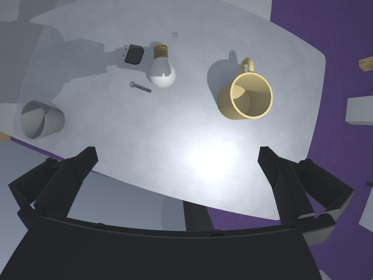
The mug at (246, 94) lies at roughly 33.9 centimetres from the camera.
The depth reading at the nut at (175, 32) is 32.1 centimetres.
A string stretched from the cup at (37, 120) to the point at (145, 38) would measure 27.2 centimetres.
